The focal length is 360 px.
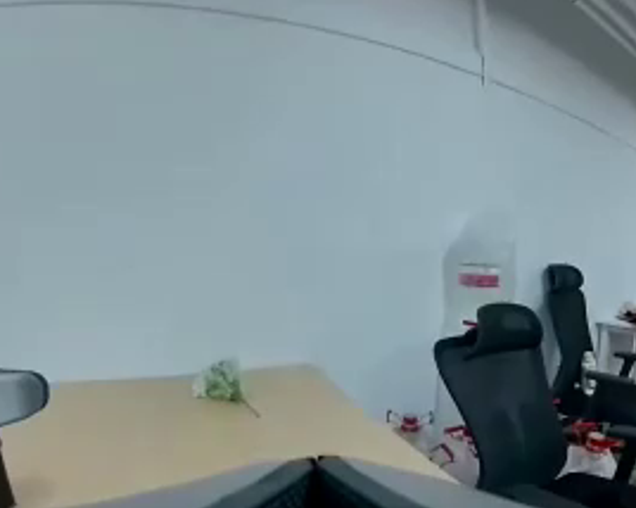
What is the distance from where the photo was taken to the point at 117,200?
1139 millimetres

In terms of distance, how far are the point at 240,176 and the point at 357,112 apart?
0.576 m

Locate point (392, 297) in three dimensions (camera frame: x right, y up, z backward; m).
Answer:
(0.325, -0.188, -1.531)

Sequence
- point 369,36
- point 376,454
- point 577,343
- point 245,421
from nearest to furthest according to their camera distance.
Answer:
point 376,454
point 245,421
point 369,36
point 577,343

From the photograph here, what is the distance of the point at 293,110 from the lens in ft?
4.515

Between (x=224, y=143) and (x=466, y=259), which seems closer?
(x=224, y=143)

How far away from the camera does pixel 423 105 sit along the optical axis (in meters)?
1.612

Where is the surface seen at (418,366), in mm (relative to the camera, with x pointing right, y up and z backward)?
(471, -521, -1585)

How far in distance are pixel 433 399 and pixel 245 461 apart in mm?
1220

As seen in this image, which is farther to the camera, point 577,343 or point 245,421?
point 577,343

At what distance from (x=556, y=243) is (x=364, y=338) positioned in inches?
56.46

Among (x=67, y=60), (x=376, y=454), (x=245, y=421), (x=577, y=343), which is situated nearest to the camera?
(x=376, y=454)

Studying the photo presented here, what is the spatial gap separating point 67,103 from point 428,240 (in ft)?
5.084

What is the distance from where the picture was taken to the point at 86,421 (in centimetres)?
79.7

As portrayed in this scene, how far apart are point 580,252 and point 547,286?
455 millimetres

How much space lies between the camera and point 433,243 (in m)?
1.615

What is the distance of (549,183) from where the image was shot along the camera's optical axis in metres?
1.964

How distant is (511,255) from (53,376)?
1852 mm

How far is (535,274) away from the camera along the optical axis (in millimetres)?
1903

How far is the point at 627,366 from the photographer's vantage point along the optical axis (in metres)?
1.678

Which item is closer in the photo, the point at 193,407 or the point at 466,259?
the point at 193,407

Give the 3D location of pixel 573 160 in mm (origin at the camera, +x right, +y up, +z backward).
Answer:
(1681, 646, -2078)

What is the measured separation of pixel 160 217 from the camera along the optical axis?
1.193 metres
